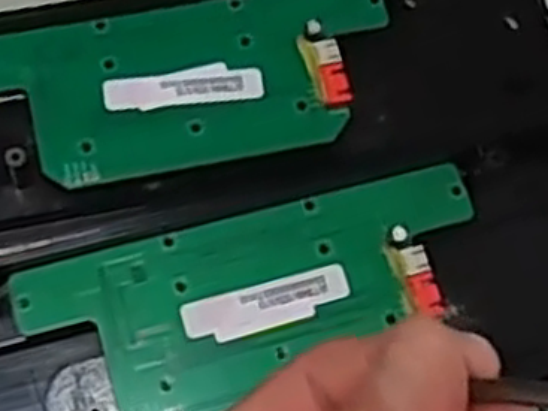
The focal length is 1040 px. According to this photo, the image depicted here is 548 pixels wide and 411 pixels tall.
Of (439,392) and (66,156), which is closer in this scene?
(439,392)

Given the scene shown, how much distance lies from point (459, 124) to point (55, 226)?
0.428 ft

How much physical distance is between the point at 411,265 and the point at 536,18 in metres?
0.099

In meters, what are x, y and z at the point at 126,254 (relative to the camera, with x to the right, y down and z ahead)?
(-0.043, 0.014, 0.301)

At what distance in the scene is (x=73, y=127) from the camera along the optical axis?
311mm

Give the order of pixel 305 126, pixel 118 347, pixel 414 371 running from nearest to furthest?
1. pixel 414 371
2. pixel 118 347
3. pixel 305 126

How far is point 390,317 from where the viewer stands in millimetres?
304

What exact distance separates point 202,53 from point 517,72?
101 millimetres

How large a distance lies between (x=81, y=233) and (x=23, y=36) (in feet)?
0.217

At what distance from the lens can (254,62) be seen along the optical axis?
325 mm

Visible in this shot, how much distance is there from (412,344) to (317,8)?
192 millimetres

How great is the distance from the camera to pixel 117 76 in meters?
0.318

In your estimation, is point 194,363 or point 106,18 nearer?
point 194,363

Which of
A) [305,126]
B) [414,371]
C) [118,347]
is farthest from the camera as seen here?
[305,126]

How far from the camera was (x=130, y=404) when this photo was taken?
11.41 inches

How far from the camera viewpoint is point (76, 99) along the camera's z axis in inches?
12.39

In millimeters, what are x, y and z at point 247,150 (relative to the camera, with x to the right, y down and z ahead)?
(-8, -17, 319)

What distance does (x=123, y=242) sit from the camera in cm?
30.2

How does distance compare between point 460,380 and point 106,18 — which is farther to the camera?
point 106,18

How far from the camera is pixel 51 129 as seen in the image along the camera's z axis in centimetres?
31.1

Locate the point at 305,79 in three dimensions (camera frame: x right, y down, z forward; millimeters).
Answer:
(10, -39, 325)

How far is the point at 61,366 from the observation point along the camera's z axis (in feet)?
0.971

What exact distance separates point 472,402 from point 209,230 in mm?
153
